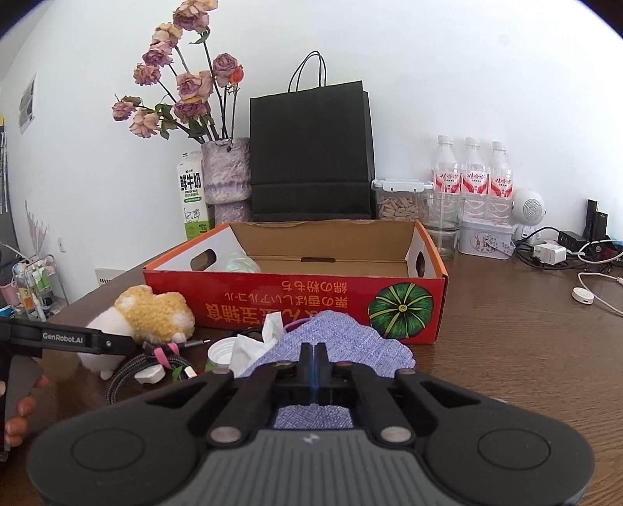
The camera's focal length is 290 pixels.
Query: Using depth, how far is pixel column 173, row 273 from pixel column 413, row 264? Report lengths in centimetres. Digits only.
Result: 30.9
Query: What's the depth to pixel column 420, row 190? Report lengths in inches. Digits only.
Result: 19.3
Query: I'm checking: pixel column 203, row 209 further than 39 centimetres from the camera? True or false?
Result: true
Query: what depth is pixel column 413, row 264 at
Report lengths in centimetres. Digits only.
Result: 39.0
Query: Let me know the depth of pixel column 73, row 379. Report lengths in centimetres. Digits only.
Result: 21.9
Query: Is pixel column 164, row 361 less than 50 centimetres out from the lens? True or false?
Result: true
